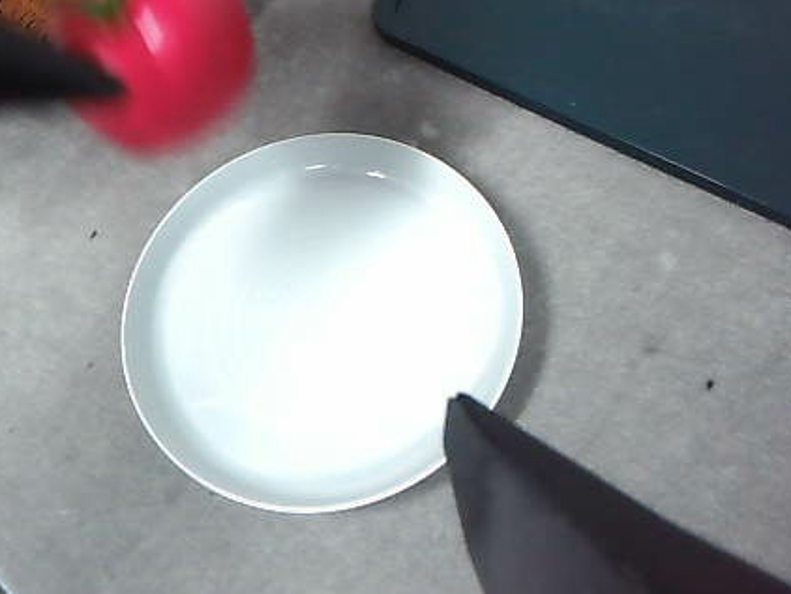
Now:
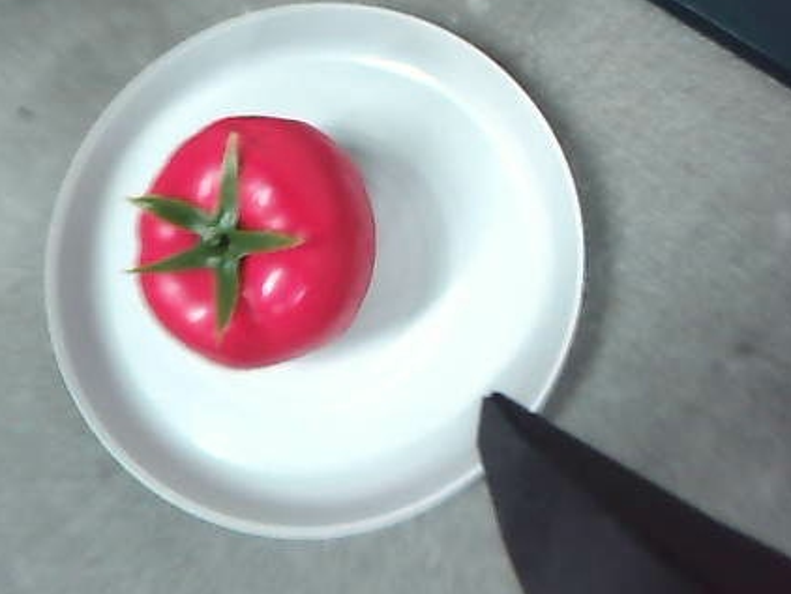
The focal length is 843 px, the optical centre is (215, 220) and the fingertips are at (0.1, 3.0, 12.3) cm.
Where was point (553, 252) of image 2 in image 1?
[501, 292]
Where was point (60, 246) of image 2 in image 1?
[130, 324]
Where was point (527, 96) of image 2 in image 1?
[471, 186]
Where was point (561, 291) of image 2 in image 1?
[509, 318]
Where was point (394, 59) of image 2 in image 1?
[367, 168]
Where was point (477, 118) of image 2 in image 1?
[435, 205]
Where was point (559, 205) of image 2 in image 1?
[502, 260]
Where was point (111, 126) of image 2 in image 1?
[165, 233]
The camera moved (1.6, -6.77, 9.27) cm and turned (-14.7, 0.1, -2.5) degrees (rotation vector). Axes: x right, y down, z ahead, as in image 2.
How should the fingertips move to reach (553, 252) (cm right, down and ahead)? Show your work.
Same point in image 1: (501, 292)
Lens distortion: small
Without the rotation = (501, 292) rotated by (14.7, -0.1, 2.5) degrees = (503, 87)
Shift in y = 87 − 252 = -165 px
Pixels from centre = 87 − 220 = -133 px
Depth = (focal length × move down − pixels from centre × move ahead) / shift = (843 × (-6.77) − (-133) × 9.27) / (-165) = (-5707.11 − (-1232.91)) / (-165) = -4474.2 / (-165) = 27.1 cm
Right of the camera = (x − centre x) × depth / focal length = (553 − 215) × 27.1 / 843 = 10.9 cm
Down from the camera = (y − centre y) × depth / focal length = (252 − 220) × 27.1 / 843 = 1.0 cm
From the fingertips = (right, down, depth) − fingertips = (10.9, 1.0, 27.1) − (0.1, 3.0, 12.3) = (10.8, -2.0, 14.8) cm
Between the fingers? no
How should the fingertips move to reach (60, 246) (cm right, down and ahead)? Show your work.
Same point in image 1: (130, 324)
Lens distortion: small
Without the rotation = (130, 324) rotated by (14.7, -0.1, 2.5) degrees = (129, 103)
Shift in y = 103 − 246 = -143 px
Pixels from centre = 103 − 220 = -117 px
Depth = (focal length × move down − pixels from centre × move ahead) / shift = (843 × (-6.77) − (-117) × 9.27) / (-143) = (-5707.11 − (-1084.59)) / (-143) = -4622.52 / (-143) = 32.3 cm
Right of the camera = (x − centre x) × depth / focal length = (60 − 215) × 32.3 / 843 = -5.9 cm
Down from the camera = (y − centre y) × depth / focal length = (246 − 220) × 32.3 / 843 = 1.0 cm
From the fingertips = (right, down, depth) − fingertips = (-5.9, 1.0, 32.3) − (0.1, 3.0, 12.3) = (-6.0, -2.0, 20.0) cm
Between the fingers? no
